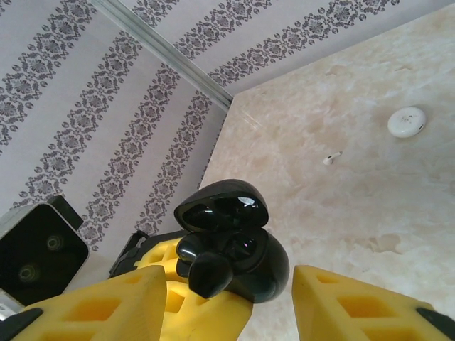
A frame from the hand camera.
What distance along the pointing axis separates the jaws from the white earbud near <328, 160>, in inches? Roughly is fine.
15 in

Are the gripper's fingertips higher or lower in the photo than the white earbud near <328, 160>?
lower

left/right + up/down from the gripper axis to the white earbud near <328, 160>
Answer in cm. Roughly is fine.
18 cm to the right, then 12 cm down

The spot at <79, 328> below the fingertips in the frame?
yes

